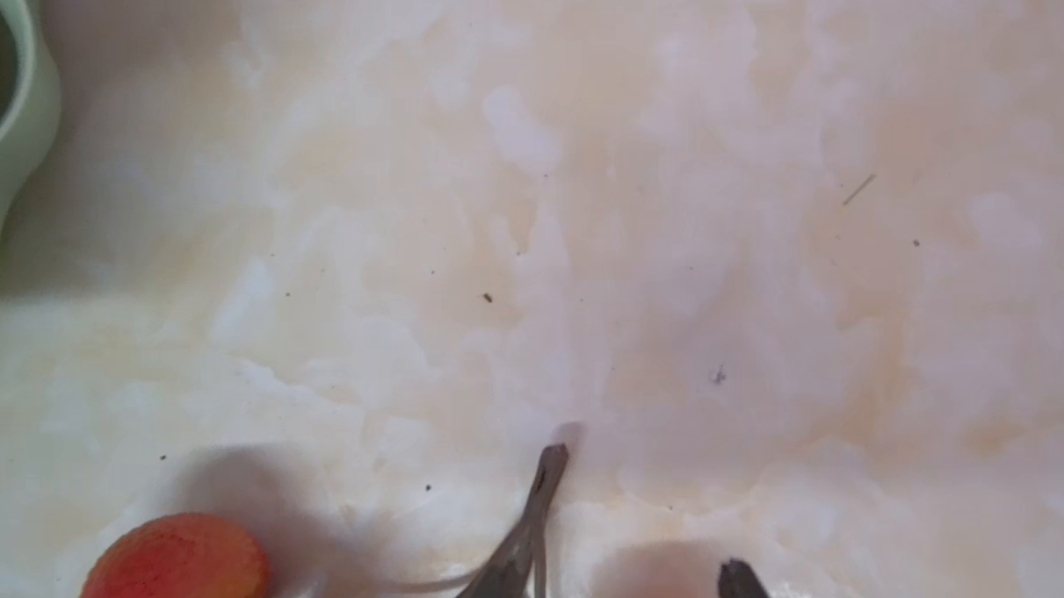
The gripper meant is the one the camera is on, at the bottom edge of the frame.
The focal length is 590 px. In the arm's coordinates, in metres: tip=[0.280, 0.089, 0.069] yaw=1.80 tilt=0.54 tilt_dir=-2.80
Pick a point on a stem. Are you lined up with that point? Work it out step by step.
Stem: at (546, 486)
Where the gripper would land: (621, 481)
Error right in the image ≈ -0.020 m
Error up in the image ≈ -0.001 m
Image right, in the arm's axes = (cos(yaw), sin(yaw)) = (cos(1.80), sin(1.80)) = (-0.227, 0.974)
Image up, in the arm's axes = (-sin(yaw), cos(yaw)) = (-0.974, -0.227)
Move = error right × image right + error up × image up = -0.020 × (-0.227, 0.974) + (-0.001) × (-0.974, -0.227) = (0.006, -0.019) m
Target = tip + move = (0.280, 0.089) + (0.006, -0.019) = (0.286, 0.070) m
Length of the move = √(0.006² + (-0.019)²) = 0.01992 m
Lined up (within 0.02 m)? 0.01992 < 0.02, so yes
